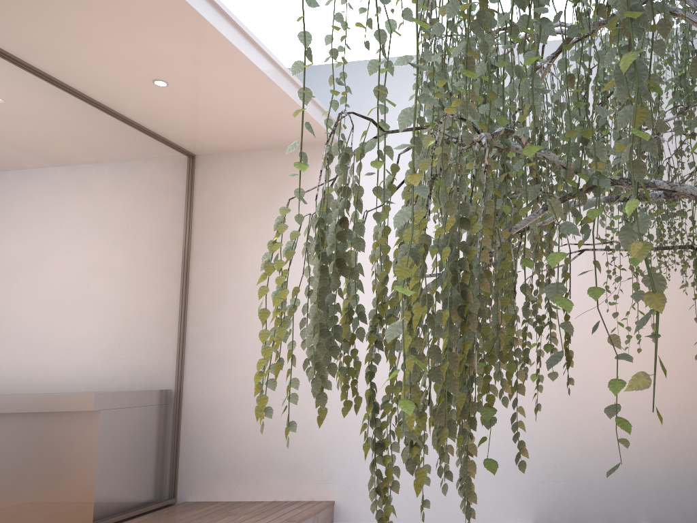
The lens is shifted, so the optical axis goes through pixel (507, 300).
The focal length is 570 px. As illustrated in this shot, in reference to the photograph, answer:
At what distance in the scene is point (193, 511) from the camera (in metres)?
3.61

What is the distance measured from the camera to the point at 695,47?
12.5 feet

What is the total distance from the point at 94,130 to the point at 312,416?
217cm

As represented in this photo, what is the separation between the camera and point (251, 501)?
3833 millimetres

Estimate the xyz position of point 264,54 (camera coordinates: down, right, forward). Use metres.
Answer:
(-1.34, -1.36, 3.11)

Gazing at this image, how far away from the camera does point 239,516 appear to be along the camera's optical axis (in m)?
3.43

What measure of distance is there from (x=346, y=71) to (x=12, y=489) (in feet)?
10.3

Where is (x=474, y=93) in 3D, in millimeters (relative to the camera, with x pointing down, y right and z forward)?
(-286, -54, 791)

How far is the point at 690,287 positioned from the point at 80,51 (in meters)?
3.59

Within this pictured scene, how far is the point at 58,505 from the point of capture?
3046mm

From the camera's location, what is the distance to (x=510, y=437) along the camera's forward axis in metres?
3.67

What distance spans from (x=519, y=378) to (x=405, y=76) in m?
3.57

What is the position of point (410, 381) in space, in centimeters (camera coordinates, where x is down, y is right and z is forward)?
(11, -14, 79)

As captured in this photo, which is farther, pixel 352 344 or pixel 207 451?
pixel 207 451

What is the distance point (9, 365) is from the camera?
9.21ft

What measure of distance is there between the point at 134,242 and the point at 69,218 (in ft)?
1.54

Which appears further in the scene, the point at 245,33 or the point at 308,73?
the point at 308,73

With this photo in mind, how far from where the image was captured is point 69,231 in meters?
3.15

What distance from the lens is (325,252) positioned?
890mm

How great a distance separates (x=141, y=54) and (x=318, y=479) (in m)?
2.67

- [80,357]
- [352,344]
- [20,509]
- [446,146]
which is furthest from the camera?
[80,357]

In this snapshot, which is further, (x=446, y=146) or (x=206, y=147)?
(x=206, y=147)

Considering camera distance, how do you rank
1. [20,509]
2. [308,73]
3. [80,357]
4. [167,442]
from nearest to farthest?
1. [20,509]
2. [80,357]
3. [167,442]
4. [308,73]
